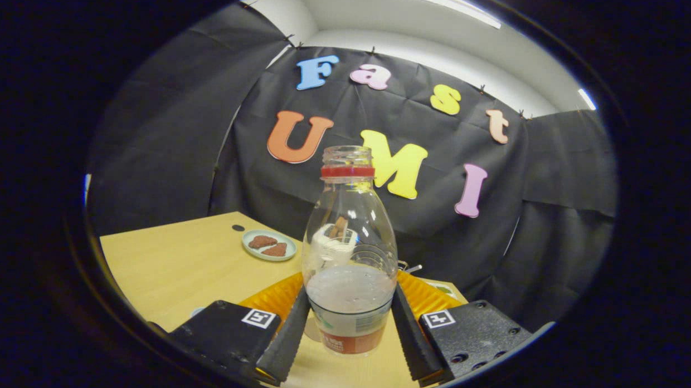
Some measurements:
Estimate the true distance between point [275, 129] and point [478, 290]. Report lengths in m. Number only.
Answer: 1.578
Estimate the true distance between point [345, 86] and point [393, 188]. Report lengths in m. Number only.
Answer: 0.718
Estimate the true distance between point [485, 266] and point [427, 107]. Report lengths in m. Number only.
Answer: 1.069
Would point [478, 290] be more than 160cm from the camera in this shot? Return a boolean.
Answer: false
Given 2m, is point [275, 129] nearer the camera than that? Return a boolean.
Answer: true
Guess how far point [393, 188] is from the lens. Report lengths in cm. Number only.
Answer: 79.8
